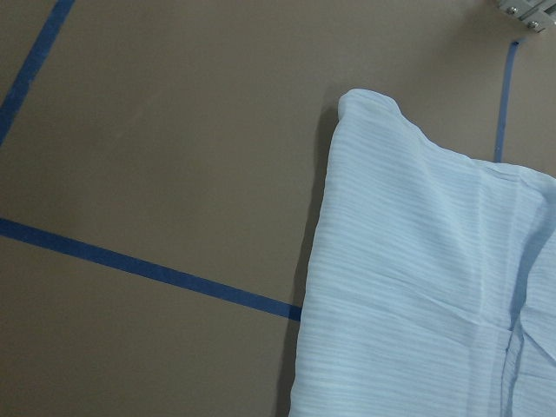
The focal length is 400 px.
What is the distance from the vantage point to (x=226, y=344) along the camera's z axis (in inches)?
10.85

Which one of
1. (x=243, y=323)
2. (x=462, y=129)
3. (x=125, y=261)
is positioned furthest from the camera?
(x=462, y=129)

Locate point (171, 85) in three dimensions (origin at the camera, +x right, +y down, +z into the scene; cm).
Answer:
(-7.8, -9.1, 29.4)

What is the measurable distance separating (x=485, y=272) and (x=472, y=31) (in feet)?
0.819

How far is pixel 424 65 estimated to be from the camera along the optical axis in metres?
0.388

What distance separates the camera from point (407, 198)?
34.1 centimetres

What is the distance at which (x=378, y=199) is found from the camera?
13.16 inches

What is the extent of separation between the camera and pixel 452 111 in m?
0.391

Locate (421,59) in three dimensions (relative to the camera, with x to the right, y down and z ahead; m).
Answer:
(0.138, -0.146, 0.388)

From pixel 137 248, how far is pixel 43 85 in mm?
124

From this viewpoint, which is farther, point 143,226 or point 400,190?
point 400,190

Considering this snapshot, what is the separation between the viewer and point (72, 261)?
251mm

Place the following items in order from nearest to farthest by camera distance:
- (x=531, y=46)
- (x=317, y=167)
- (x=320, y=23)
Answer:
(x=317, y=167)
(x=320, y=23)
(x=531, y=46)

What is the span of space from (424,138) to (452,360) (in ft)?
0.636

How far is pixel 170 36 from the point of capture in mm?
301

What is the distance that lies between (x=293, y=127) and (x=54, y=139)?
0.561 ft

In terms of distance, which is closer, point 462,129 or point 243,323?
point 243,323

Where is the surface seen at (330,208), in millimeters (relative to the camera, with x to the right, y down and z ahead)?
(40, -2, 312)

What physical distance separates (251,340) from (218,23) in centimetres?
24.2

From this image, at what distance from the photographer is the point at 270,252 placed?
30.0 cm

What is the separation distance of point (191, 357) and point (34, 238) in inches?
4.84

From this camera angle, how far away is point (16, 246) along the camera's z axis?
242mm

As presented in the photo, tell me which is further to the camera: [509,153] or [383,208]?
[509,153]
